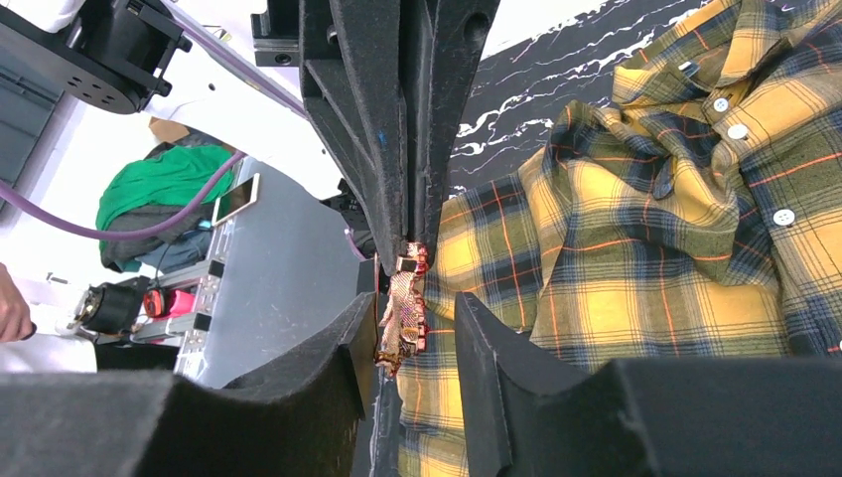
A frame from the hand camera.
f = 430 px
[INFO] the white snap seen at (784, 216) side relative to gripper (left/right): right
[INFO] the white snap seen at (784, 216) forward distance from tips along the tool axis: 13.5 cm
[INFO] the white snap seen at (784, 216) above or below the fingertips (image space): above
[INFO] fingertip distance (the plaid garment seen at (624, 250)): 31.3 cm
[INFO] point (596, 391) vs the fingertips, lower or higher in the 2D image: lower
